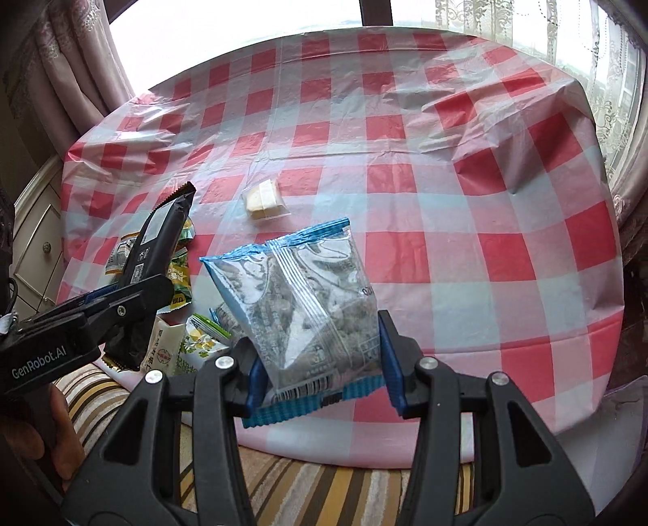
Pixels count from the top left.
**How far from the camera would you say the spot at pixel 207,227 is?
[a] 10.9 inches
[b] 5.3 inches**
a

**How far from the camera would you say the spot at pixel 278,406 is?
[a] 1.5 inches
[b] 3.4 inches**
b

**How far from the camera would you say the spot at pixel 446,383 is?
[a] 1.2 inches
[b] 2.5 inches**
b

**How far from the camera would you say the spot at pixel 371,235 is?
[a] 9.1 inches
[b] 19.5 inches**
a

**How far from the camera would you say the spot at pixel 224,81 is?
[a] 8.6 inches
[b] 16.4 inches**
b

**How far from the camera would you say the spot at pixel 211,198 is?
[a] 23.8 inches
[b] 3.2 inches
[c] 6.2 inches
[d] 12.1 inches**
d

**How far off is the spot at pixel 295,347 from whoever took this picture?
[a] 6.3 inches
[b] 3.4 inches**
b

